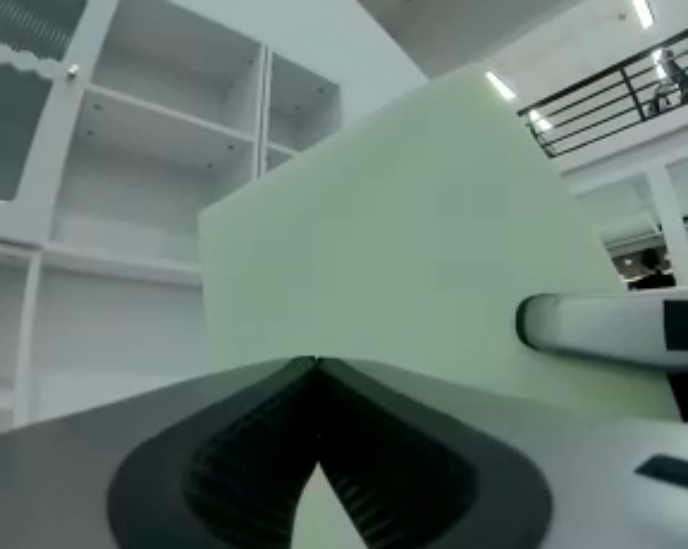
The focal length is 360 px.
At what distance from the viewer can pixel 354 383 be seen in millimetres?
103

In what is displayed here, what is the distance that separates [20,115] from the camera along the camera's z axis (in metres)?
0.44

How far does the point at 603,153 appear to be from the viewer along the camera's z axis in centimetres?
380.3

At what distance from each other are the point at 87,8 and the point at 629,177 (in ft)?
16.61

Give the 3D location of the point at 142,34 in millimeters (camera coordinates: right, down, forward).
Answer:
(-540, -614, 726)

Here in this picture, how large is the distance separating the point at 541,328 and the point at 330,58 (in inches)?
63.73

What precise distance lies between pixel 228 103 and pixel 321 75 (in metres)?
0.30

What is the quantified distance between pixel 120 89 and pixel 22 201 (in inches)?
20.25

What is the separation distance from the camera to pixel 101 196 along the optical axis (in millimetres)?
743

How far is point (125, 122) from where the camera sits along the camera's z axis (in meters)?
0.66

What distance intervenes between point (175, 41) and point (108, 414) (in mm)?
1037

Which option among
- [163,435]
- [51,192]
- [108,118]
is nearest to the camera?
[163,435]

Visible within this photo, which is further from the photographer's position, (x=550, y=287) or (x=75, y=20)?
(x=75, y=20)

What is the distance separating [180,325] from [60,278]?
30.4 centimetres

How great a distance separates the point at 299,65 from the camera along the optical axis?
916 millimetres

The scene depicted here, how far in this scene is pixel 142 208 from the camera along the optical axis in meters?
0.81

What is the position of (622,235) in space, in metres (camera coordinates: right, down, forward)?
(3.897, -0.363, 4.447)

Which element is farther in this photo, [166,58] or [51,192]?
[166,58]

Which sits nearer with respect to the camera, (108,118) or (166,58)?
(108,118)

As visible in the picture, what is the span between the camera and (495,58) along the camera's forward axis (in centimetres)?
471.5

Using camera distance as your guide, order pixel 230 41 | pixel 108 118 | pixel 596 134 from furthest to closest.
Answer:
pixel 596 134 > pixel 230 41 > pixel 108 118

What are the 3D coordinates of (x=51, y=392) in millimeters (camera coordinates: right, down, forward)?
(-612, 288, 653)

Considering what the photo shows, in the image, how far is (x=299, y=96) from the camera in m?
1.06
